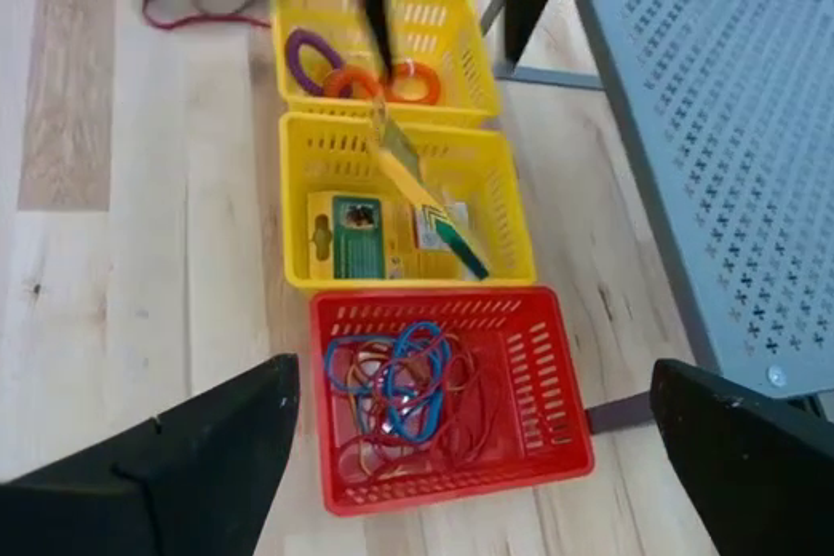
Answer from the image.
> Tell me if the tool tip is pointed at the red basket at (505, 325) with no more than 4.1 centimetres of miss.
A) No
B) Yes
A)
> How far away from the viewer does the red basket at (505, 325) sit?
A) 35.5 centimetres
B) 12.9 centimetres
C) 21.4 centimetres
A)
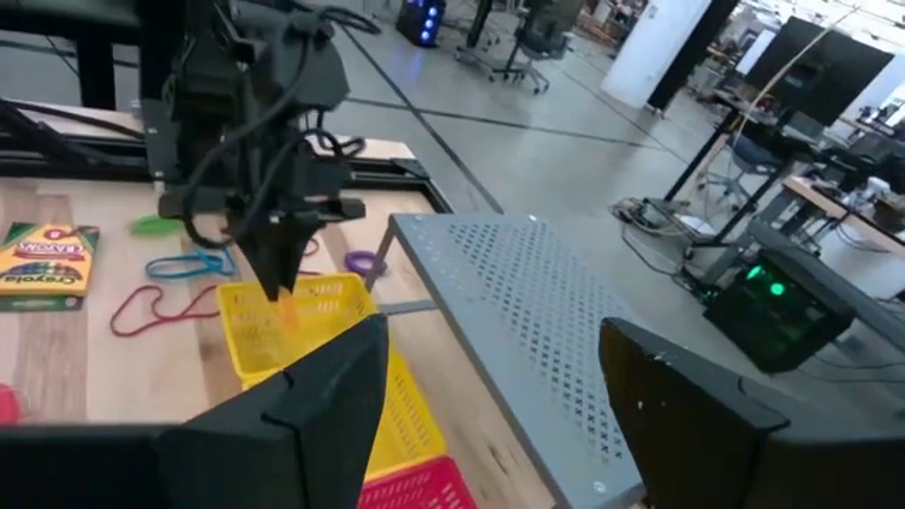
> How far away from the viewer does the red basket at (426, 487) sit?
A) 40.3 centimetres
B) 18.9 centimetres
A)
